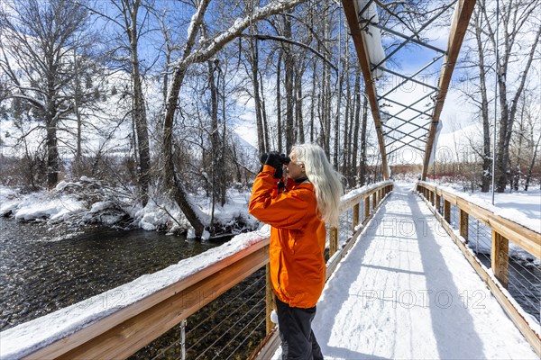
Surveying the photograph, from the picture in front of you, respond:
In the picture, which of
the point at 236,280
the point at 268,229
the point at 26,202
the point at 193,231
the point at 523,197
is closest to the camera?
the point at 236,280

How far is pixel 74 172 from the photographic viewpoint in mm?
12617

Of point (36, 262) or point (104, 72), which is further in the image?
point (104, 72)

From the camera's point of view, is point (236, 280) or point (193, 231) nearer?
point (236, 280)

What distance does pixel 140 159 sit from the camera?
10.9 m

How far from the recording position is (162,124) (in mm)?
8773

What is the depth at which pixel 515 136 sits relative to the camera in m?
20.6

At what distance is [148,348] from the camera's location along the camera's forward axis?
13.2ft

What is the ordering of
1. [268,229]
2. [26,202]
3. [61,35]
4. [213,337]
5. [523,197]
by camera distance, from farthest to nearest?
[61,35], [26,202], [523,197], [213,337], [268,229]

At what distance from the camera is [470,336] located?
215 cm

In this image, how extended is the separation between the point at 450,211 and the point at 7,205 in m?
20.1

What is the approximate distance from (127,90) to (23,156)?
12407 millimetres

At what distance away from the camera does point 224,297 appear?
5.50 meters

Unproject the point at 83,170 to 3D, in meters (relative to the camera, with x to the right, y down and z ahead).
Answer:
(-8.74, -0.44, 12.45)

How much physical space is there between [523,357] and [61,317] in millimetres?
2765

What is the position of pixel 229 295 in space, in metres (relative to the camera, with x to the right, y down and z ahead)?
(-0.85, 2.40, 5.51)

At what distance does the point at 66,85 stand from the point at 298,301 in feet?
71.8

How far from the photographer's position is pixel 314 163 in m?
1.62

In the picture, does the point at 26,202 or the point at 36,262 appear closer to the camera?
the point at 36,262

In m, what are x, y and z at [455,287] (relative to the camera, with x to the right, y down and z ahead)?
(2.06, 1.20, 2.96)

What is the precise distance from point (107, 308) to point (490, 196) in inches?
593

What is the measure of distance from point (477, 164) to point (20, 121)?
107 feet

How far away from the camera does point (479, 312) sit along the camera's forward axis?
8.04 feet
